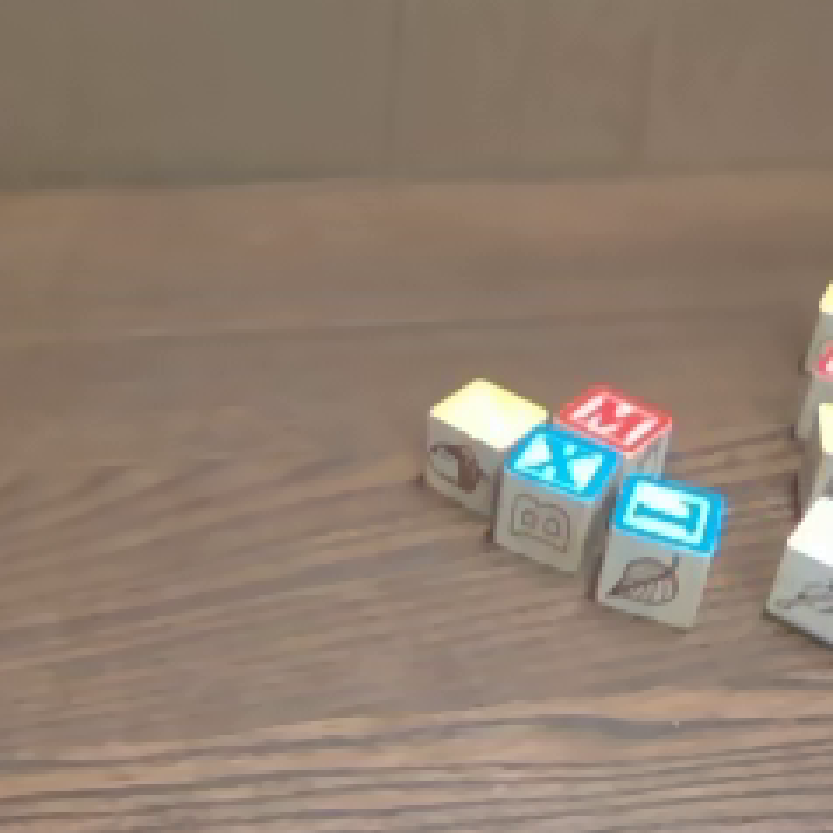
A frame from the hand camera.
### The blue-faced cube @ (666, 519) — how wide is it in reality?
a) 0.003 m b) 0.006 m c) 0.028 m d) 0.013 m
c) 0.028 m

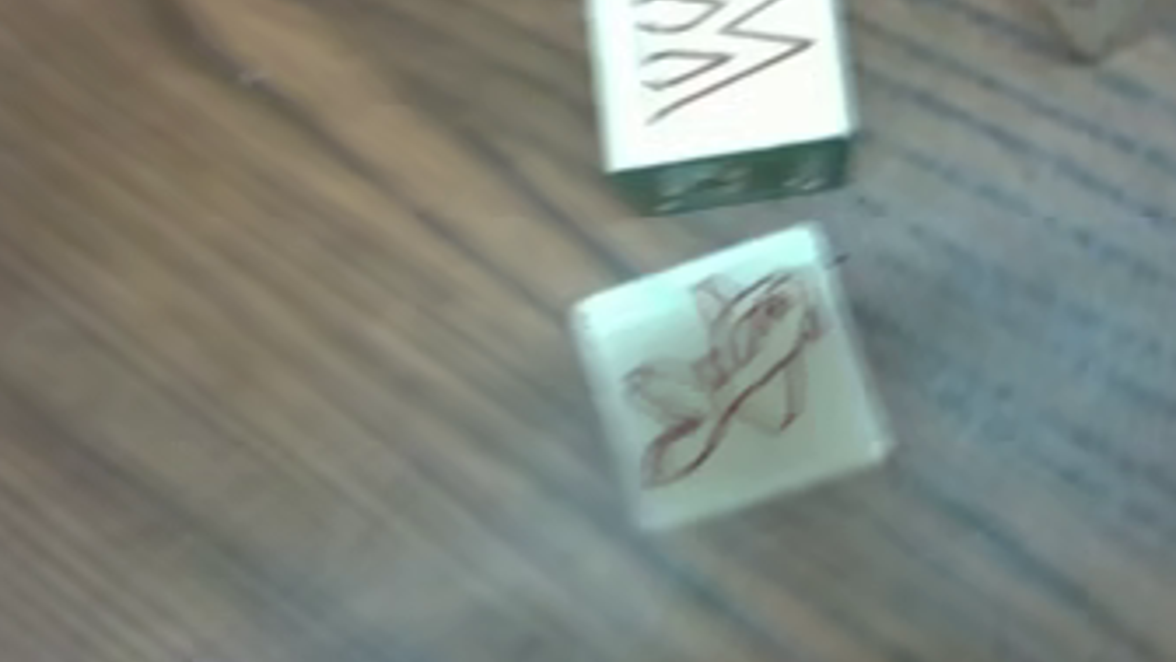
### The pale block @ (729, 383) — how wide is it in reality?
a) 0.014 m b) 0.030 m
b) 0.030 m

